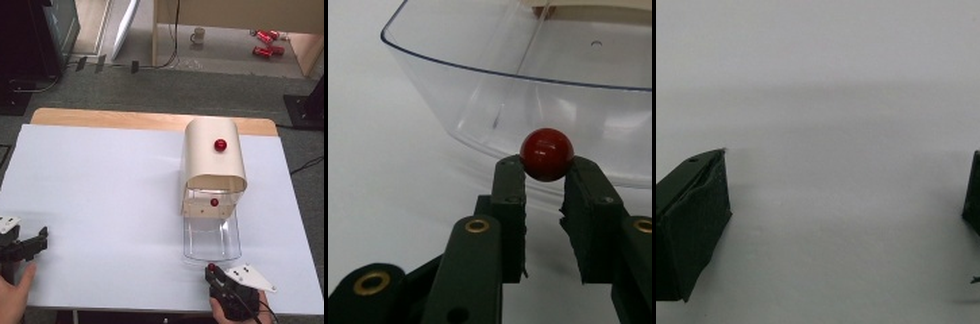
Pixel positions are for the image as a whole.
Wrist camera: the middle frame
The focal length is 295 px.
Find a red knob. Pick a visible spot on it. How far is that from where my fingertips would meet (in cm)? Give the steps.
Where the fingertips would meet: pixel (543, 178), depth ≈ 11.2 cm
Red knob: pixel (547, 154), depth ≈ 9.5 cm
Ahead = object depth − fingertip depth = 9.5 − 11.2 = -1.7 cm
Right of the fingertips ≈ 0.0 cm
Down from the fingertips ≈ -0.9 cm
Distance = √(ahead² + right² + down²) = √((-1.7)² + 0.0² + (-0.9)²) = 1.9 cm
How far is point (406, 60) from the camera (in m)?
0.214
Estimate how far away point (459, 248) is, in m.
0.063
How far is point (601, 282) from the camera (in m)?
0.078
